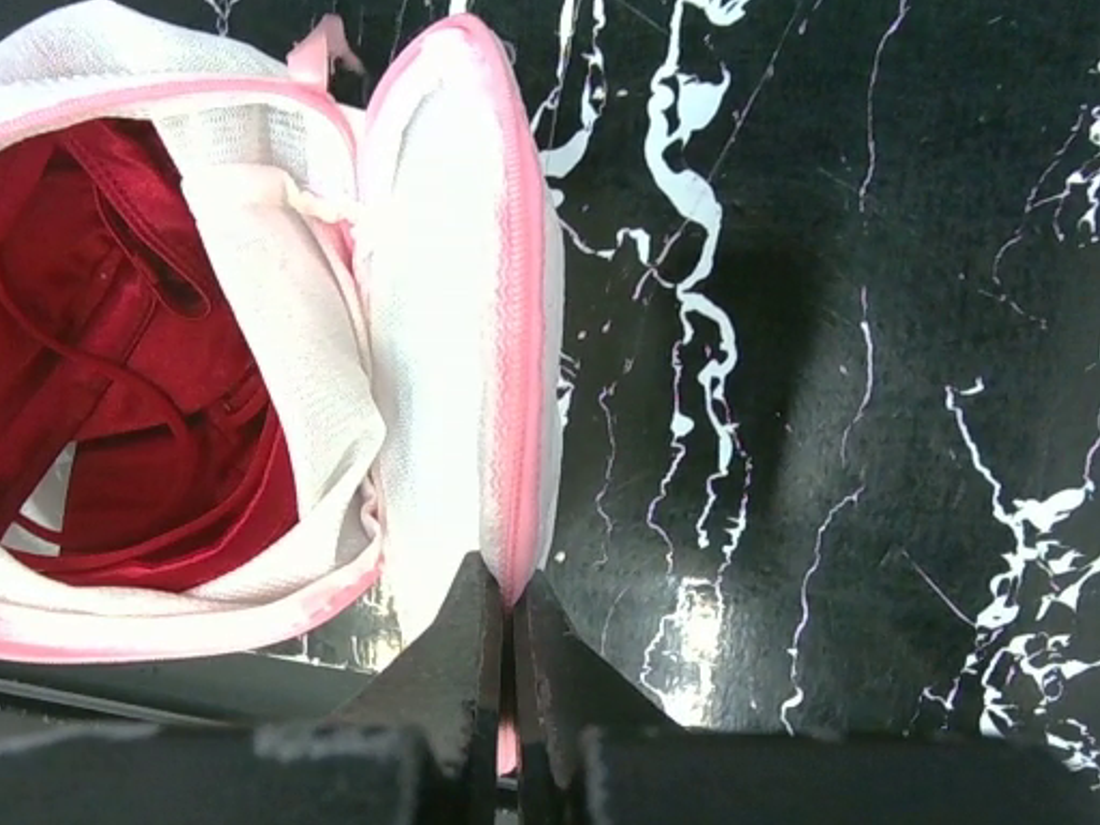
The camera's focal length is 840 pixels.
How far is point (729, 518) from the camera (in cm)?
27.2
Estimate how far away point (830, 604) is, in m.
0.269
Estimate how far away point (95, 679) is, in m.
0.343
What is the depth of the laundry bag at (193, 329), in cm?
21.0
